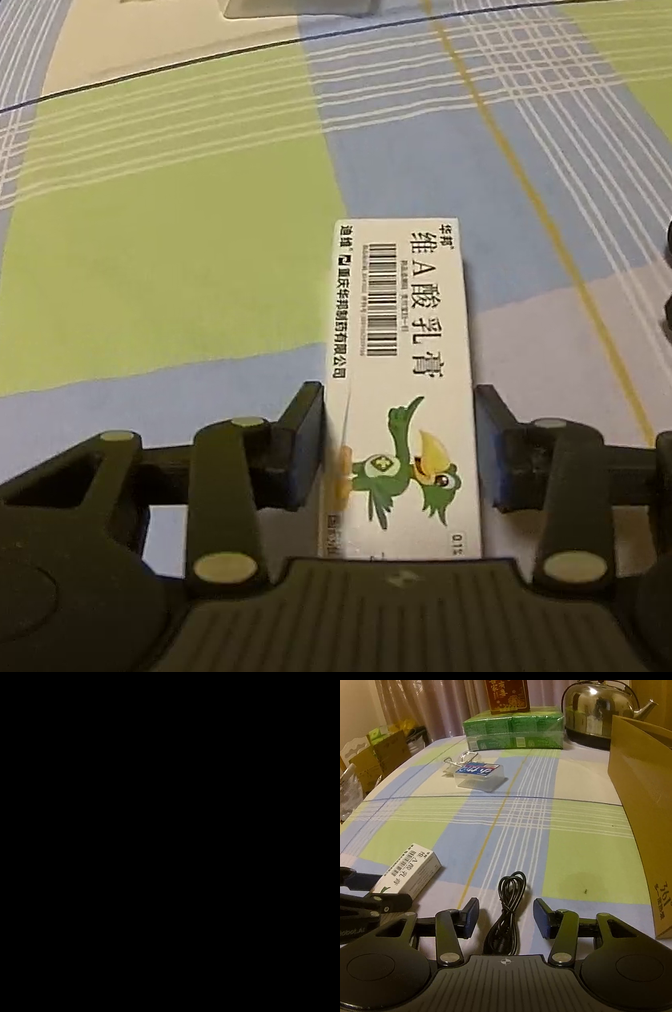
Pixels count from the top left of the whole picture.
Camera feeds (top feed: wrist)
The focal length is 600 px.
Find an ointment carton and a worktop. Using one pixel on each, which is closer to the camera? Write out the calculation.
Ointment carton: at (404, 352), depth ~ 15.3 cm
Worktop: at (157, 190), depth ~ 22.8 cm
Comparison: 15.3 < 22.8
Closer to the camera: ointment carton
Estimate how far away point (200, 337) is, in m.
0.190
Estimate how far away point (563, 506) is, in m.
0.075
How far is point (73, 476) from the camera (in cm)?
8.1
